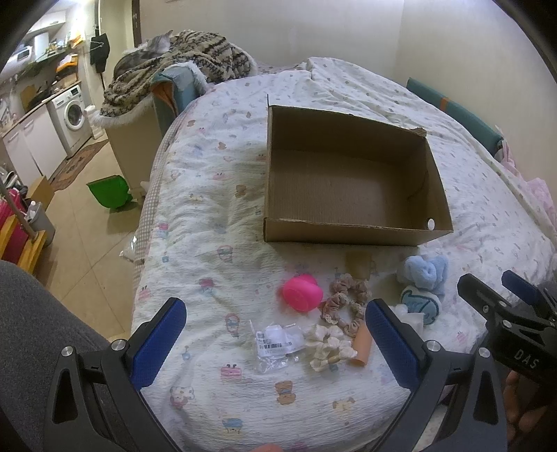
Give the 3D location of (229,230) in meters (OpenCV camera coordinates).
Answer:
(-0.071, -0.009, 0.325)

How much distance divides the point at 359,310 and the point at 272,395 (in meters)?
0.15

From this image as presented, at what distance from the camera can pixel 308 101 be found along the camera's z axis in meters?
0.77

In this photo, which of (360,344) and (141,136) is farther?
(141,136)

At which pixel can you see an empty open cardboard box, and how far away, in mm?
(352, 229), 241 mm

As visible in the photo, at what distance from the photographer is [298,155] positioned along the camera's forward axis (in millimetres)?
370

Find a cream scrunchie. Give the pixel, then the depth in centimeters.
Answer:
(327, 346), 18.9 centimeters

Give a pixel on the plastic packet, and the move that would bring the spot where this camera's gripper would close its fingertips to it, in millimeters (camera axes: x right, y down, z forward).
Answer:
[276, 342], offset (1, 80, 81)

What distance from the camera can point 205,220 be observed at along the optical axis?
325mm

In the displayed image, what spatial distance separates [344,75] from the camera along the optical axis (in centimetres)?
104.1

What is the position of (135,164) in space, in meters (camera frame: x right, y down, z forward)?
(-0.620, -0.315, 0.760)

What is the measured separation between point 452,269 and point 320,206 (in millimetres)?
265

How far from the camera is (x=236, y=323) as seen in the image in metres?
0.24

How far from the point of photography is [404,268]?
24.0 centimetres

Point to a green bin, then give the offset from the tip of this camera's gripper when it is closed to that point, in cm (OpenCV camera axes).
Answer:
(109, 191), offset (-86.0, -26.6, 71.9)

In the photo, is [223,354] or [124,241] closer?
[223,354]

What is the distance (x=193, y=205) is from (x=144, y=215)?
0.12 metres

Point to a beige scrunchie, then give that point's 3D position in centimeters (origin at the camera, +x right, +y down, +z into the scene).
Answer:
[344,306], at (8.7, 8.9, 25.2)

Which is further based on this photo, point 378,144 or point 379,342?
point 378,144

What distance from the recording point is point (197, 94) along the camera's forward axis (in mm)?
590

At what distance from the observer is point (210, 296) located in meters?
0.25
